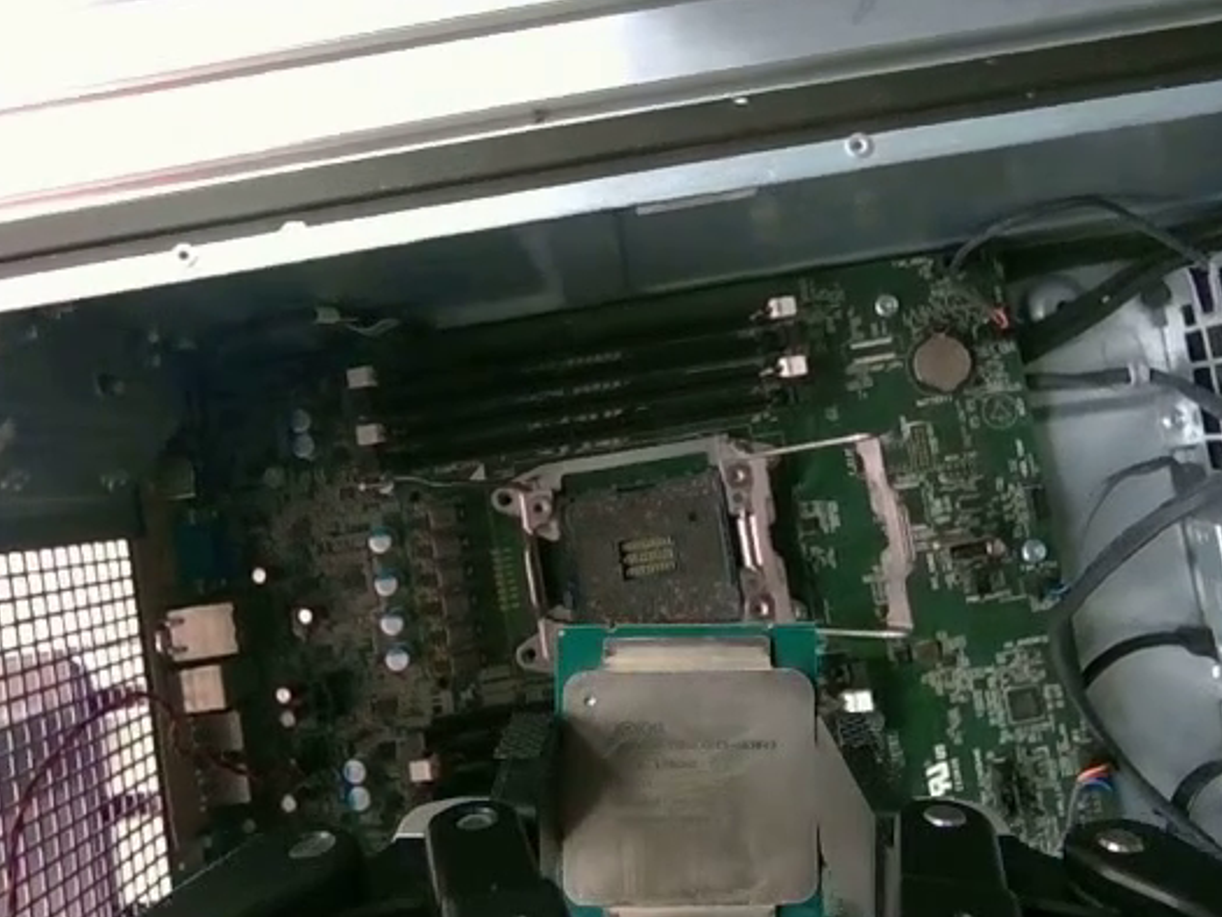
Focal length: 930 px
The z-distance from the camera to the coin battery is 32 cm.
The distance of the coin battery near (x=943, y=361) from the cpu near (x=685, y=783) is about 21 cm.
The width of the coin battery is 2 cm.
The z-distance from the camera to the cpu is 16 cm.
